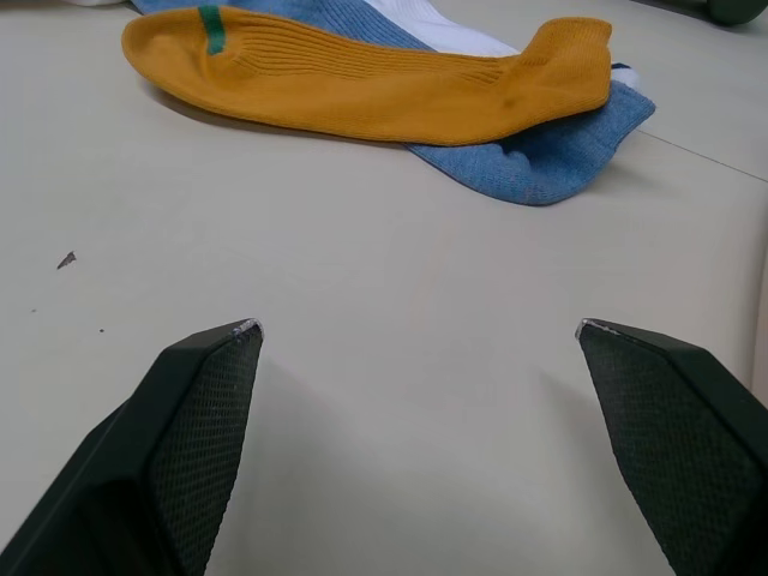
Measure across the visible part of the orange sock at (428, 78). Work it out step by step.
True size ≈ 18.9 cm
Endpoints: (136, 69), (608, 84)
Size in pixels = √((608 - 136)² + (84 - 69)²) = 472 px
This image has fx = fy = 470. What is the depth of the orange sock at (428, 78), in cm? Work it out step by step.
Distance = focal length × true size / size in pixels = 470 × 18.9 / 472 = 18.8 cm
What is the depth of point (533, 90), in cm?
19.2
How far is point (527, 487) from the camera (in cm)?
10.5
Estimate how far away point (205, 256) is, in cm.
13.9
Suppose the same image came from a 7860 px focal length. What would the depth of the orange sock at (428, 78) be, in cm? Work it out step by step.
Distance = focal length × true size / size in pixels = 7860 × 18.9 / 472 = 314.7 cm
